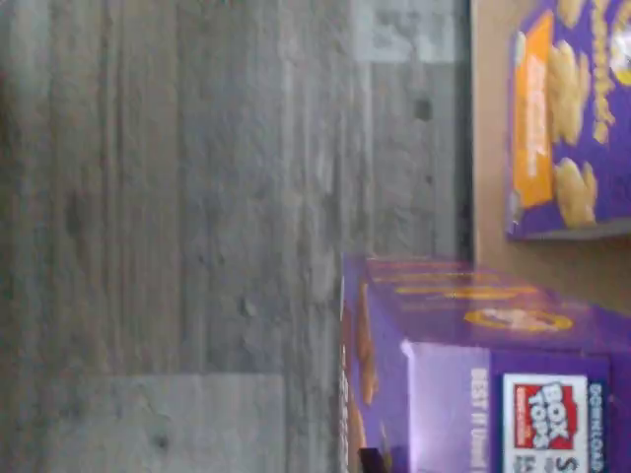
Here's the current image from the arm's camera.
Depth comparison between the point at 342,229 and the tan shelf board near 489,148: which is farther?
the point at 342,229
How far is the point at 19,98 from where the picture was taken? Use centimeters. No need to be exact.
48 centimeters
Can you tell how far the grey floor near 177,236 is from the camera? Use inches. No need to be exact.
19 inches
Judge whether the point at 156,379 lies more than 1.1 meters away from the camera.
no
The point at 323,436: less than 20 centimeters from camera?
no
